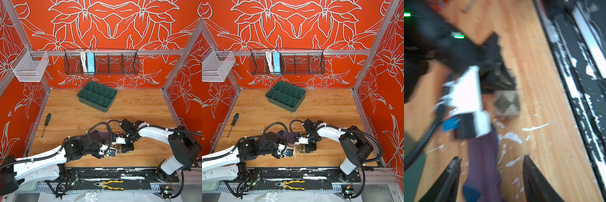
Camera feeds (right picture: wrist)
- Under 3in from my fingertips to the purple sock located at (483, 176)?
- No.
